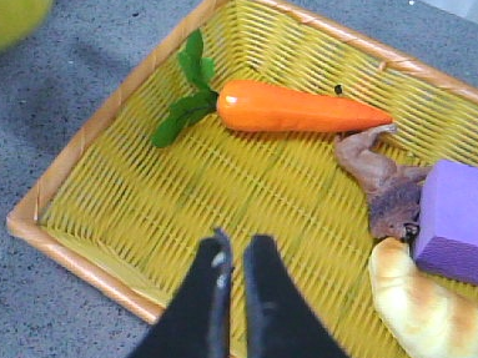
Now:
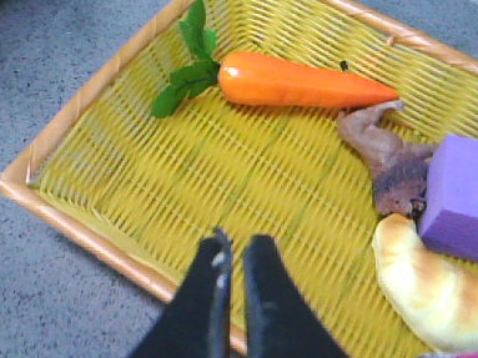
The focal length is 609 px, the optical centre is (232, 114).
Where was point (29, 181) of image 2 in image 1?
[37, 219]
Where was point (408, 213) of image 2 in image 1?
[402, 237]
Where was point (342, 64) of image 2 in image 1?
[337, 88]
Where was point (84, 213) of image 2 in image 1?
[90, 246]
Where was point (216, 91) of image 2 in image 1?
[215, 118]
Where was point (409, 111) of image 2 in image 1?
[403, 133]
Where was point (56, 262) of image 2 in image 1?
[64, 293]
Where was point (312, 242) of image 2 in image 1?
[311, 266]
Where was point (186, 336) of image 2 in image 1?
on the gripper
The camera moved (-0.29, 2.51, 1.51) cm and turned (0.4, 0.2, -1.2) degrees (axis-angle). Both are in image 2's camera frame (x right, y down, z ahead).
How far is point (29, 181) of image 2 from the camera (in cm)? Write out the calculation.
In image 1: (37, 219)
Lens distortion: small
Corrected for the turn = (37, 219) rotated by (-0.4, -0.2, 1.2) degrees = (32, 219)
Shift in y = 219 − 181 = 38 px
Pixels from centre = 219 − 114 = 105 px
Depth = (focal length × move down − pixels from centre × move ahead) / shift = (609 × 2.51 − 105 × 1.51) / 38 = (1528.59 − 158.55) / 38 = 1370.04 / 38 = 36.1 cm
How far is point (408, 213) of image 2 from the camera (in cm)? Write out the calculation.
In image 1: (402, 237)
Lens distortion: small
Corrected for the turn = (402, 237) rotated by (-0.4, -0.2, 1.2) degrees = (397, 245)
Shift in y = 245 − 213 = 32 px
Pixels from centre = 245 − 114 = 131 px
Depth = (focal length × move down − pixels from centre × move ahead) / shift = (609 × 2.51 − 131 × 1.51) / 32 = (1528.59 − 197.81) / 32 = 1330.78 / 32 = 41.6 cm
